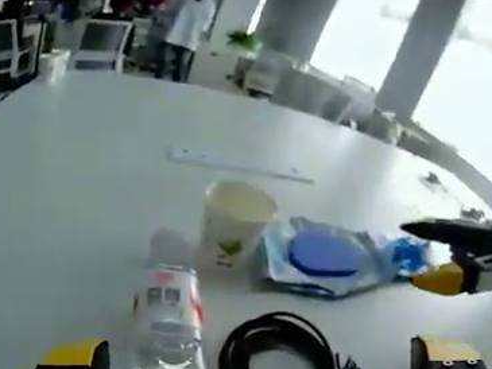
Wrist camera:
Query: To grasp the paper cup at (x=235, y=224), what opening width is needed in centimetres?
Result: Close to 5.8 centimeters.
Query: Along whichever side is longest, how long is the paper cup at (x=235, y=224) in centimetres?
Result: Looks like 8.9 centimeters.
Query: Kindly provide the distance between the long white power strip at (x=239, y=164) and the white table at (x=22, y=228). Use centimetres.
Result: Close to 38.0 centimeters.
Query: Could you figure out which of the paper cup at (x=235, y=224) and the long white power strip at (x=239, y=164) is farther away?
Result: It's the long white power strip.
